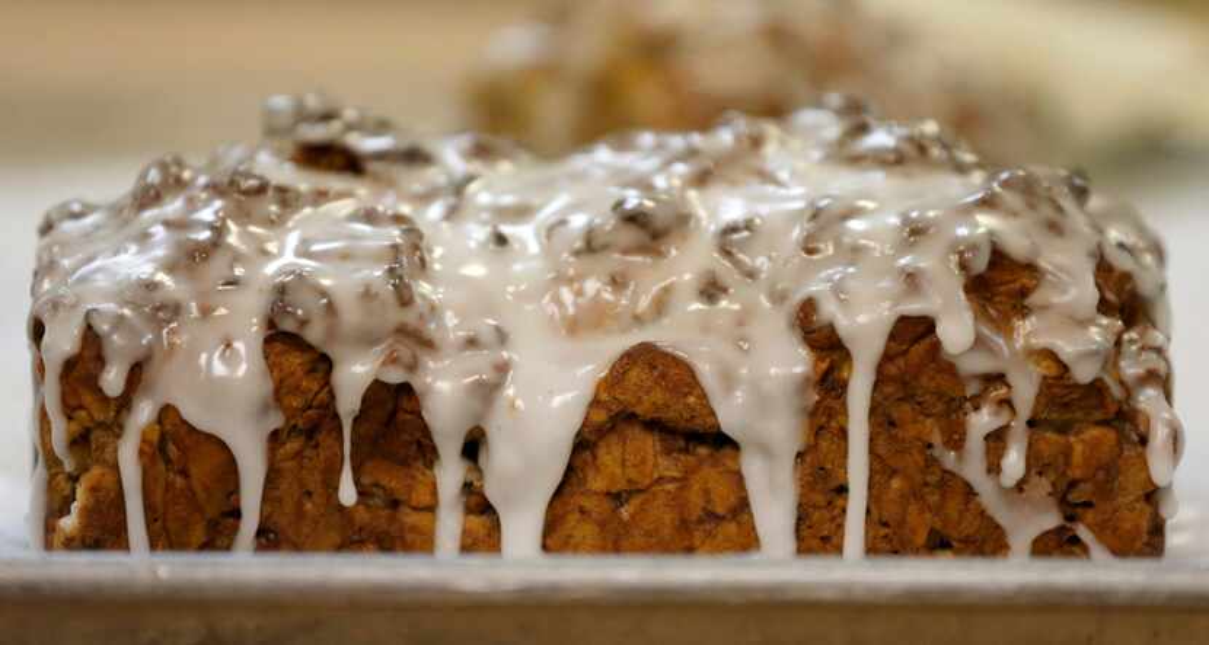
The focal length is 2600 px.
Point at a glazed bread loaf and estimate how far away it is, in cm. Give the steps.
Location: (599, 348)
Endpoints: (31, 339), (1158, 348)
Size in pixels = sqrt((1158 - 31)**2 + (348 - 339)**2) = 1127 px
True size ~ 21.5 cm
Depth = focal length * true size / size in pixels = 2600 * 21.5 / 1127 = 49.6 cm
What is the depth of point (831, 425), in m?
0.49
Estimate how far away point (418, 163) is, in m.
0.55
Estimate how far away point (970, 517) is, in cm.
50.2
